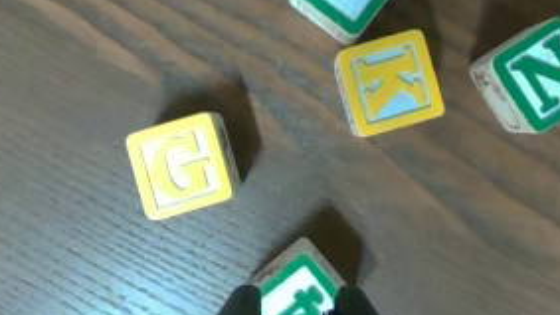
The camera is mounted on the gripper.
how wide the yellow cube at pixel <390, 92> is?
3.1 centimeters

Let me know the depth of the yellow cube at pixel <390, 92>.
21.4 centimeters

